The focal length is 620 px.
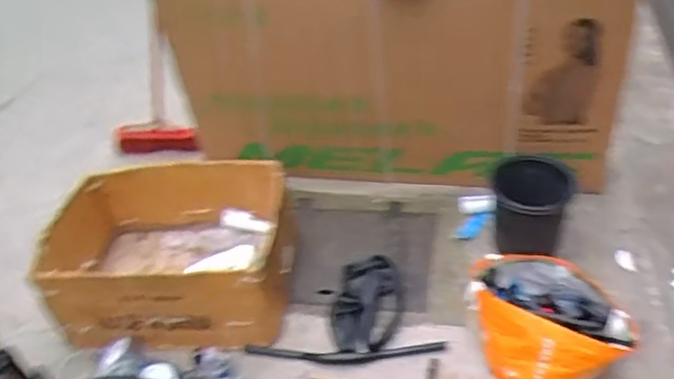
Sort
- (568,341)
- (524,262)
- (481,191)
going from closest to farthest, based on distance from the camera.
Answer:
(568,341) → (524,262) → (481,191)

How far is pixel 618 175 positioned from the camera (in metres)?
1.962

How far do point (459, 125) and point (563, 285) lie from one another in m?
0.659

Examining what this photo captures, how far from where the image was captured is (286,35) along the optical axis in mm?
1848

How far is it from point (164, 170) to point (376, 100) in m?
0.687

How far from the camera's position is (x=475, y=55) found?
5.897ft

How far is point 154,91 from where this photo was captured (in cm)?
213.8

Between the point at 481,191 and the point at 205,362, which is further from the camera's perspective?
the point at 481,191

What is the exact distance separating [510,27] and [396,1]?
0.320 meters

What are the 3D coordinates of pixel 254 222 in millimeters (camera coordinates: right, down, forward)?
(-254, 101, 1915)

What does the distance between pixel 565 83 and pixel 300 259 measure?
89.9cm

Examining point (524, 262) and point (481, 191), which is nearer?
point (524, 262)

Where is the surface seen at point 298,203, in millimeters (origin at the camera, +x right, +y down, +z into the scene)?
(-129, 46, 2081)

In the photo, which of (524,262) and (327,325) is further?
(327,325)

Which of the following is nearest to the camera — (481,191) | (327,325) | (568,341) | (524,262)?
(568,341)

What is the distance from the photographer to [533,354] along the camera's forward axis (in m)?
1.426

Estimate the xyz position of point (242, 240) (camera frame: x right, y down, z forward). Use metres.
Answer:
(-0.292, 0.157, 1.919)

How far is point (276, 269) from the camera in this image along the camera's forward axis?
1762 mm

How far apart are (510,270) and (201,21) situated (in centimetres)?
112.1

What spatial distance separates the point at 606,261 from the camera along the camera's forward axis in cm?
175.3

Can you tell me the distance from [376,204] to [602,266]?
0.703 meters

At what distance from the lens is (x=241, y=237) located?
192.4 centimetres

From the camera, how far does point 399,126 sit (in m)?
2.015
